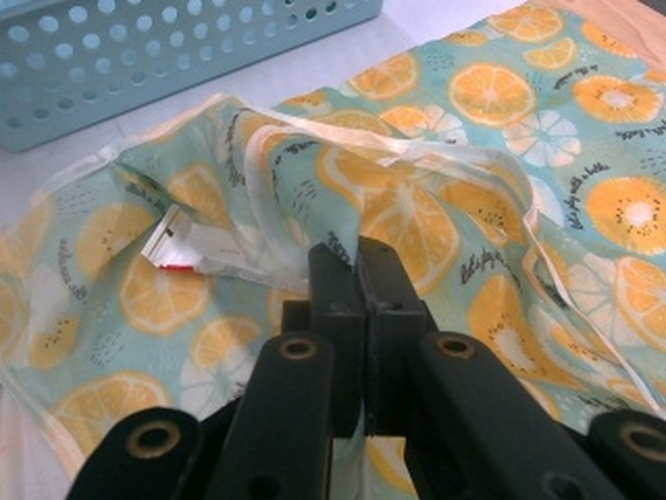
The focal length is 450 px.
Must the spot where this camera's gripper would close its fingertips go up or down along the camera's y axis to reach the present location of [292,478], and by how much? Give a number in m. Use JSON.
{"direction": "down", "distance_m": 0.018}

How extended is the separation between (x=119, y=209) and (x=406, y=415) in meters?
0.180

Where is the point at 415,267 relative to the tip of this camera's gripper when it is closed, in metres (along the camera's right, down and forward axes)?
(0.031, 0.001, 0.077)

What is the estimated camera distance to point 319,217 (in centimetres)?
12.7

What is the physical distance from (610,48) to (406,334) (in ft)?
1.016

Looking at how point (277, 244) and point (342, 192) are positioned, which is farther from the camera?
point (277, 244)

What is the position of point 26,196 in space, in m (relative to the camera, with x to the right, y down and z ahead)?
(-0.177, -0.031, 0.250)

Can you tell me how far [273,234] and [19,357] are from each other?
0.131 meters

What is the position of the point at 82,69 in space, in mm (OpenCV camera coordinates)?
(-140, -100, 242)

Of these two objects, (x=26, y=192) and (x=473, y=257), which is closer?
(x=473, y=257)

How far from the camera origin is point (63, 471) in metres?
0.179

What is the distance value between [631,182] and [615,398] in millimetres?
122

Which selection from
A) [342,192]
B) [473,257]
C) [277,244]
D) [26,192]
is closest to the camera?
[342,192]

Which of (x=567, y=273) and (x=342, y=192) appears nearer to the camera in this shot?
(x=342, y=192)

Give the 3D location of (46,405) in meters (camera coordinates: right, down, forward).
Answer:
(-0.124, 0.067, 0.187)

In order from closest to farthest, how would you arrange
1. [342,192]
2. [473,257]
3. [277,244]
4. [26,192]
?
1. [342,192]
2. [277,244]
3. [473,257]
4. [26,192]

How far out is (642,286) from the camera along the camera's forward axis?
22.3 cm

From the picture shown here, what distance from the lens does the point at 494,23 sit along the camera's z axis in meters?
0.313

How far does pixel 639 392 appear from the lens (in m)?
0.194

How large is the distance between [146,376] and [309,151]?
0.420ft

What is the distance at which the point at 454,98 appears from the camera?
0.282m

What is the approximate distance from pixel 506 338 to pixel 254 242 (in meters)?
0.119

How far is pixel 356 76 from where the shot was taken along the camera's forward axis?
0.291 metres

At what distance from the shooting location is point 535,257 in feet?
0.663

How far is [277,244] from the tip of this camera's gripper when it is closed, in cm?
5.7

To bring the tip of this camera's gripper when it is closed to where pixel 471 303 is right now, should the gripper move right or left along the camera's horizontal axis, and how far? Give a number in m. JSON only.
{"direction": "right", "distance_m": 0.057}

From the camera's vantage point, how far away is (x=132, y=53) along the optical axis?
0.821 ft
